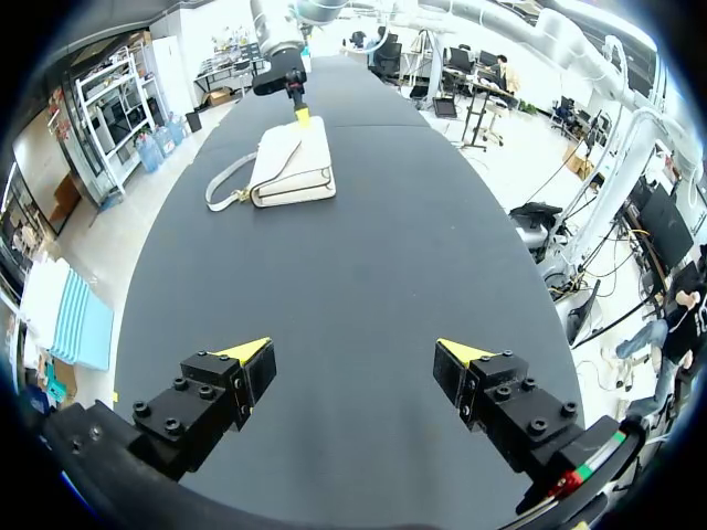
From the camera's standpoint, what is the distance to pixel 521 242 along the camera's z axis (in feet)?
1.080

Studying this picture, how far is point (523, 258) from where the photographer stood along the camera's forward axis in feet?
1.017

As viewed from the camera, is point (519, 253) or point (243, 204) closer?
point (519, 253)

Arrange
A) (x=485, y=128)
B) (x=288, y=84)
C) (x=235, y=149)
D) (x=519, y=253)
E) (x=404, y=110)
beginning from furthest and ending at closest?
(x=485, y=128) > (x=404, y=110) > (x=235, y=149) > (x=288, y=84) > (x=519, y=253)

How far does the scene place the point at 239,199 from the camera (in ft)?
1.266

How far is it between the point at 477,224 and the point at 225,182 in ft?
1.628

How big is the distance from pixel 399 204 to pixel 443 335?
218mm

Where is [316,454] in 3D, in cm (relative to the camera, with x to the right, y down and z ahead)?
(-3.7, 19.3, 17.6)

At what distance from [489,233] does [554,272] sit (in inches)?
34.64

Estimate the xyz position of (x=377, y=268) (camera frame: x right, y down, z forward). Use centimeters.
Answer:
(3.1, 0.7, 30.2)

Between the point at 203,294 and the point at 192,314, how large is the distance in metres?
0.033

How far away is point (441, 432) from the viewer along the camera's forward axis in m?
0.186

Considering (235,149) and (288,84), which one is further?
(235,149)

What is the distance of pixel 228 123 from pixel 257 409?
2.913ft

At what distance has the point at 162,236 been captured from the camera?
34.1 centimetres

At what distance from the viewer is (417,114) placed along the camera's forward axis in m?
0.636

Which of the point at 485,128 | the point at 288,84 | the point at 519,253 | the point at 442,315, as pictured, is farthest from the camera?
the point at 485,128

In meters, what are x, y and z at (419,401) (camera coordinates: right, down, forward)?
(0.069, 0.145, 0.208)

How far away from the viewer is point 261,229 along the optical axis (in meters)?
0.343

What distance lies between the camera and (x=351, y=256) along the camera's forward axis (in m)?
0.312

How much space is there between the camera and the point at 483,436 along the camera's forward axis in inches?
6.93

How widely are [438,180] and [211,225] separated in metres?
0.427
